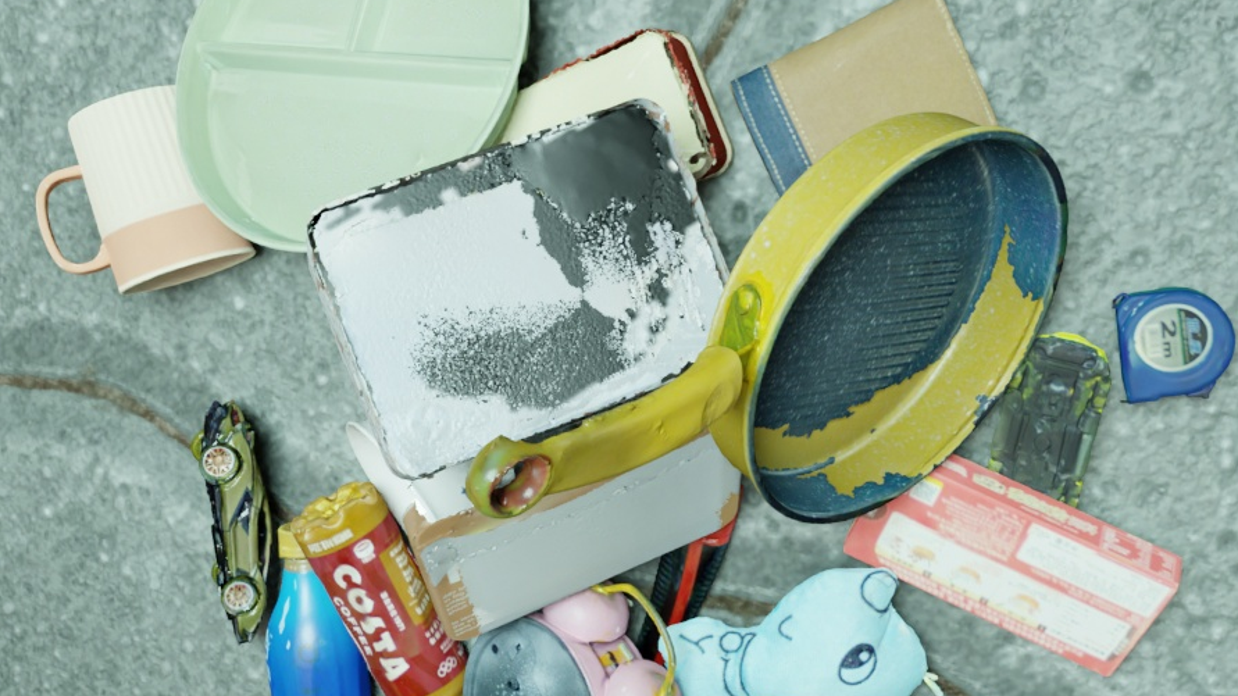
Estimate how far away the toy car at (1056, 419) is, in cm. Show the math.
Edge pixels: (1076, 333), (1034, 489)
Real size ~ 8.4 cm
Size in the image = sqrt((1076 - 1034)**2 + (489 - 333)**2) = 162 px
Focal length ~ 1270 px
Depth = focal length * real size / size in the image = 1270 * 8.4 / 162 = 65.9 cm
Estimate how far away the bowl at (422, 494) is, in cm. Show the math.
Edge pixels: (347, 422), (426, 546)
Real size ~ 8.6 cm
Size in the image = sqrt((426 - 347)**2 + (546 - 422)**2) = 147 px
Depth = focal length * real size / size in the image = 1270 * 8.6 / 147 = 74.3 cm
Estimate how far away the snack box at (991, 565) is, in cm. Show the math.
Edge pixels: (887, 503), (1151, 626)
Real size ~ 15.3 cm
Size in the image = sqrt((1151 - 887)**2 + (626 - 503)**2) = 291 px
Depth = focal length * real size / size in the image = 1270 * 15.3 / 291 = 66.8 cm
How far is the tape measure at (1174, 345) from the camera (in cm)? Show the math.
Edge pixels: (1118, 345), (1235, 345)
Real size ~ 5.8 cm
Size in the image = 1235 - 1118 = 117 px
Depth = focal length * real size / size in the image = 1270 * 5.8 / 117 = 63.0 cm
